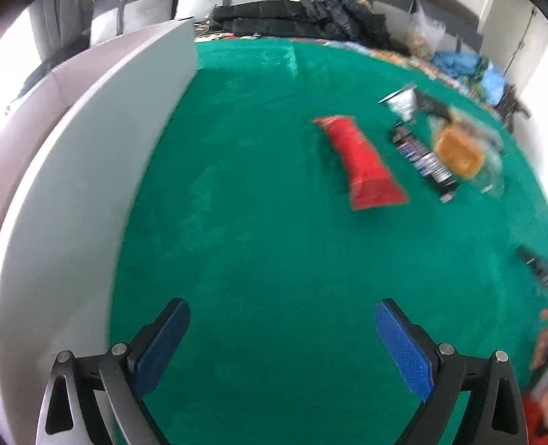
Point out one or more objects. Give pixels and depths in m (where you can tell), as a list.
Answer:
- bagged bread roll (459, 155): 0.206 m
- dark bar wrapper (424, 159): 0.204 m
- silver-and-black packet (407, 101): 0.253 m
- white box wall (73, 166)
- red snack packet (363, 164): 0.172 m

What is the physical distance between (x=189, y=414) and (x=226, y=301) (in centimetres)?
8.4

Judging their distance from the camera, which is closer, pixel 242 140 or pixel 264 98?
pixel 242 140

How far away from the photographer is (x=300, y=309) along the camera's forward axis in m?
0.140

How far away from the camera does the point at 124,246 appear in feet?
0.501

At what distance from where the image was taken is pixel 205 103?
9.64 inches

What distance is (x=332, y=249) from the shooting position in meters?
0.162

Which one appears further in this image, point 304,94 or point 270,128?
point 304,94

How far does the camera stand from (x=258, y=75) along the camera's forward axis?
288 mm

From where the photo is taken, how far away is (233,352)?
0.124m

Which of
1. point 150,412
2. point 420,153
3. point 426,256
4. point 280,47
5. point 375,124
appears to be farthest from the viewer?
point 280,47

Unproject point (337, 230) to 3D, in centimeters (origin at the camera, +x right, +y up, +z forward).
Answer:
(4.8, -0.6, 17.0)

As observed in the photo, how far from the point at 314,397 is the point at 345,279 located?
0.084 m

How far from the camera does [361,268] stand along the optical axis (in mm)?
156

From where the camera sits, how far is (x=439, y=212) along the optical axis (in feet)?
0.617

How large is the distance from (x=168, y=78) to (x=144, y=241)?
185mm

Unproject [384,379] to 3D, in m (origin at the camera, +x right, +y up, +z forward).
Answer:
(0.075, -0.107, 0.115)
